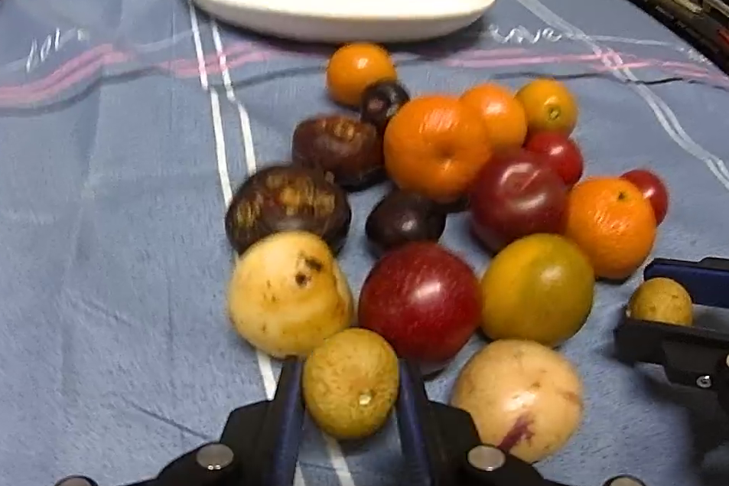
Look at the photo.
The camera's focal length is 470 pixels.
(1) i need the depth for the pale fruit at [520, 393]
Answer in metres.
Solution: 0.118 metres
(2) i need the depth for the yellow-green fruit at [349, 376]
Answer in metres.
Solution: 0.110 metres
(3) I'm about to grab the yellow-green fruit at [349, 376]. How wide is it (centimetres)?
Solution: 2.4 centimetres
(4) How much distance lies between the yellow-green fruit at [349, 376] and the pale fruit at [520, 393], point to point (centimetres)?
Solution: 4.8 centimetres
